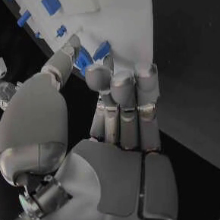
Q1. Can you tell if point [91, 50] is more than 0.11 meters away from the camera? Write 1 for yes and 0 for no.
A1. 1

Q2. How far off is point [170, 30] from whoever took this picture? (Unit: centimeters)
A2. 8.4 centimeters

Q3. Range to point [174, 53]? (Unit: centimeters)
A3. 10.2 centimeters

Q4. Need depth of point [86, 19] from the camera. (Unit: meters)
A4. 0.120 meters

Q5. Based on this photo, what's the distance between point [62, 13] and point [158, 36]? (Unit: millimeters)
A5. 138 millimeters

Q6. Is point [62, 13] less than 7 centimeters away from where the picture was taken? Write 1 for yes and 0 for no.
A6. 0

